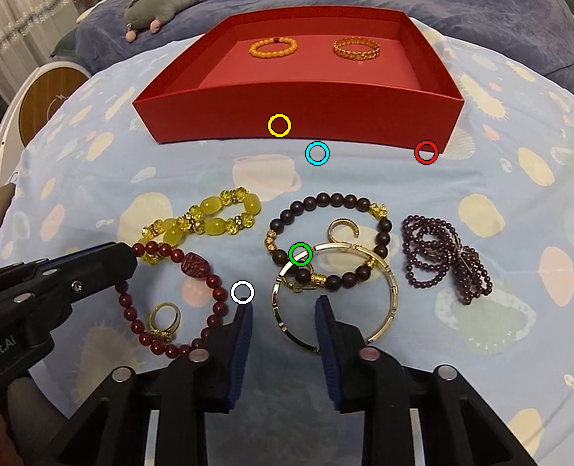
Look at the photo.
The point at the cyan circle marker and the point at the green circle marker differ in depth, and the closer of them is the point at the green circle marker.
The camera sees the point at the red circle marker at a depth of 159 mm.
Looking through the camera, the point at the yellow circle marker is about 171 mm away.
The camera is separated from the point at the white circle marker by 133 mm.
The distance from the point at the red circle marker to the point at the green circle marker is 117 mm.
